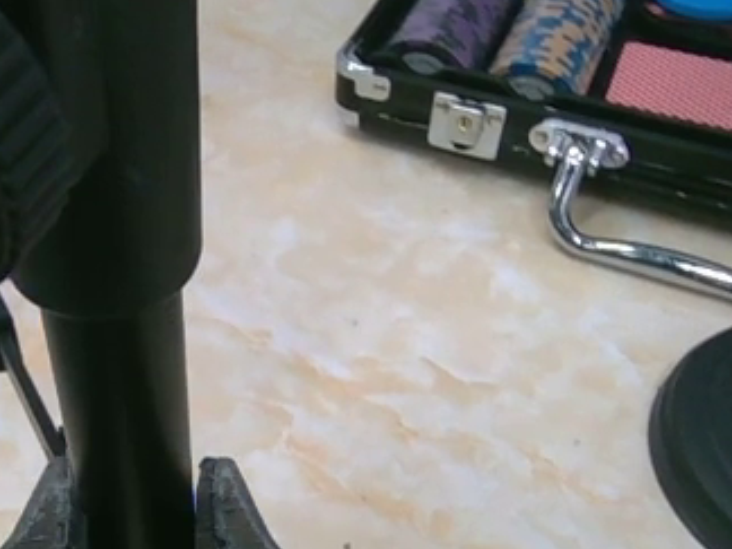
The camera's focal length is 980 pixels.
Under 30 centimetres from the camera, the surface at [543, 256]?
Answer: no
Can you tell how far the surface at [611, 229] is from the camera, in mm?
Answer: 406 millimetres
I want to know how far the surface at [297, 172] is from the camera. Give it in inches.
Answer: 16.4 inches
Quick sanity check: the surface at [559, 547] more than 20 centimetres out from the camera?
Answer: yes
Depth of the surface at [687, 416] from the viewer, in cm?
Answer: 32.5 centimetres
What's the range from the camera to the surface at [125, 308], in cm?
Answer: 9.0 centimetres
